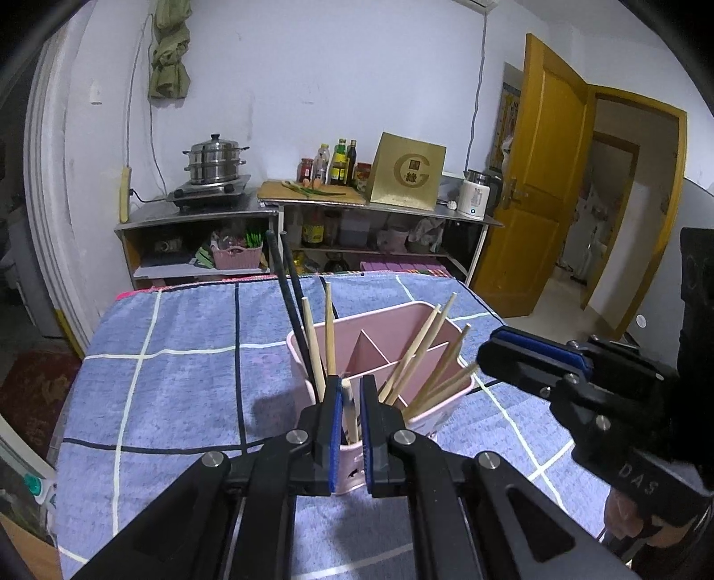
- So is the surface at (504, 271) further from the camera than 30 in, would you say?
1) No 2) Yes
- 2
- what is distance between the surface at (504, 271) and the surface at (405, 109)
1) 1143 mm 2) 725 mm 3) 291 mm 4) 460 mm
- 1
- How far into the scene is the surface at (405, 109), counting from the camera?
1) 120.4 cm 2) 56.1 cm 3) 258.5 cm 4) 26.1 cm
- 1
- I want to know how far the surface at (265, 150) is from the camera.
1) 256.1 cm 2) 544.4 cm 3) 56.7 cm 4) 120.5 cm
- 4
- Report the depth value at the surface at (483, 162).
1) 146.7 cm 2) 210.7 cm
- 1
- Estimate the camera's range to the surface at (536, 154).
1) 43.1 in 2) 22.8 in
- 1
